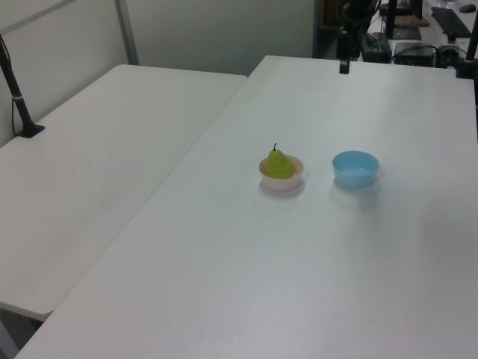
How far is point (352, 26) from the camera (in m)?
0.97
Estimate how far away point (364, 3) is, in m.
0.94
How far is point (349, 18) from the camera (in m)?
0.96
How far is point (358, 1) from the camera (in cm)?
94.2
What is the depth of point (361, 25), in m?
1.01
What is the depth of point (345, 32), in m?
0.96
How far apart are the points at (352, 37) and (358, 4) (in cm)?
7.3
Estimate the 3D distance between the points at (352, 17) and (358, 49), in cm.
13.2
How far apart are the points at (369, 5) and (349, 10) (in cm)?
4.1
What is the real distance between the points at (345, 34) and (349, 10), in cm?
5.1
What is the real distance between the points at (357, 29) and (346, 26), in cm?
3.2
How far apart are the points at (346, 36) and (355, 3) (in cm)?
6.6
